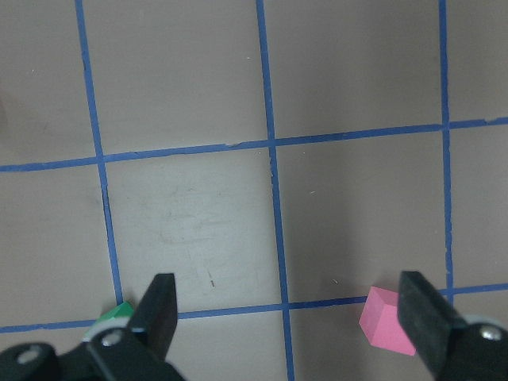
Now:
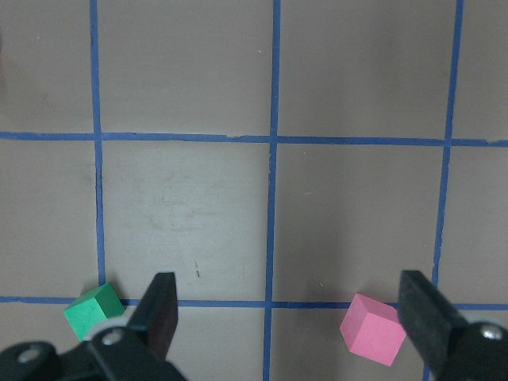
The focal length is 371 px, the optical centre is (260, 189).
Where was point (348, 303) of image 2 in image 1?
[364, 297]
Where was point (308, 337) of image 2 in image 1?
[328, 335]
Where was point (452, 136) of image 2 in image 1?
[450, 120]
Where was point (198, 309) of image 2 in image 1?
[216, 319]
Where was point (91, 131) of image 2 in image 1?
[93, 155]
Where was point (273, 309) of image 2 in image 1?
[291, 311]
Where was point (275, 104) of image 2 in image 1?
[269, 108]
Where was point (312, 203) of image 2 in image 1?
[317, 201]
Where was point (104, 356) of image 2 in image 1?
on the gripper
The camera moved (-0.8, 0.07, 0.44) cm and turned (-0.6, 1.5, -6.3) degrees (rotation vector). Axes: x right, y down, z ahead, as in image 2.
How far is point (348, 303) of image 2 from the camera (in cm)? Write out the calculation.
Match in image 1: (364, 297)
Lens distortion: small
With the camera's turn undone = (364, 297) rotated by (0.6, -1.5, 6.3) degrees = (341, 302)
Parallax in x = 341 - 348 = -7 px, too small to triangulate
Depth by eye ≈ 53.7 cm
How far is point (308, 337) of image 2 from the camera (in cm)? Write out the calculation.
Match in image 1: (328, 335)
Lens distortion: small
With the camera's turn undone = (328, 335) rotated by (0.6, -1.5, 6.3) degrees = (302, 336)
Parallax in x = 302 - 308 = -6 px, too small to triangulate
Depth by eye ≈ 54.3 cm
